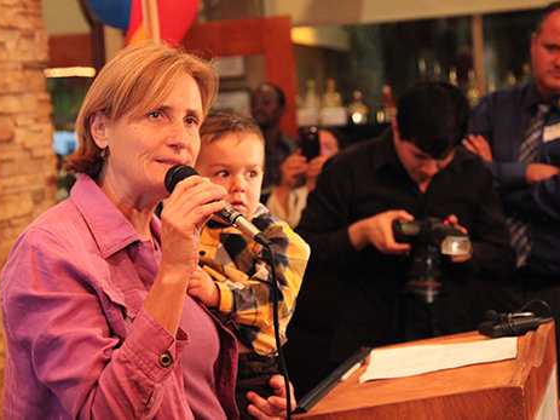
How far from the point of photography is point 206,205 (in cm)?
127

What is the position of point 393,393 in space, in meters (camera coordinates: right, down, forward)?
(0.26, 0.42, 1.69)

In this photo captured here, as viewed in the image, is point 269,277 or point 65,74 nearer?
point 269,277

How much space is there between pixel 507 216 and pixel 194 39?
3.95 m

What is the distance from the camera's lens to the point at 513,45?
6411 mm

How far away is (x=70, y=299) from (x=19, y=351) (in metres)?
0.17

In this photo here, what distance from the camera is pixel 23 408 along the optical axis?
1.31 metres

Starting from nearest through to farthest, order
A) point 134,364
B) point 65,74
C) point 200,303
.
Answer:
point 134,364 < point 200,303 < point 65,74

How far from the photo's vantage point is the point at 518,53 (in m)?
6.46

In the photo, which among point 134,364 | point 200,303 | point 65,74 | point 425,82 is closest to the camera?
point 134,364

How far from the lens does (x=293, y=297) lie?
1879mm

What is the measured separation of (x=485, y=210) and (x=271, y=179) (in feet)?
8.15

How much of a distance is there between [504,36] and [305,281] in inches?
160

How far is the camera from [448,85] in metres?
2.62

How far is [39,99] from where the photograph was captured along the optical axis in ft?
9.79

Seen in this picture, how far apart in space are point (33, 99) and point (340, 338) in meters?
1.55

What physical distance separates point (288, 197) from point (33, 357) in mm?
2858

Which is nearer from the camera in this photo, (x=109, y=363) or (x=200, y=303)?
(x=109, y=363)

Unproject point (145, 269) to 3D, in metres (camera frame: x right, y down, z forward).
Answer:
(-0.27, 0.12, 1.45)

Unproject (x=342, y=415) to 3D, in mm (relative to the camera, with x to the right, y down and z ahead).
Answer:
(138, 452, 1628)

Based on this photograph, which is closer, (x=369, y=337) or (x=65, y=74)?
(x=369, y=337)

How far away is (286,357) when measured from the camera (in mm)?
3129

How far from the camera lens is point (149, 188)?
4.59ft
